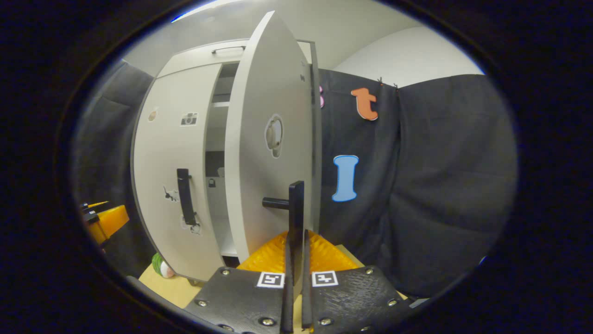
Q: Estimate depth: point 200,120.
A: 23.9 centimetres
Q: Depth to point 342,228, please.
A: 81.0 centimetres
Q: Tell which is farther away: point 181,221 or point 251,152.
A: point 181,221
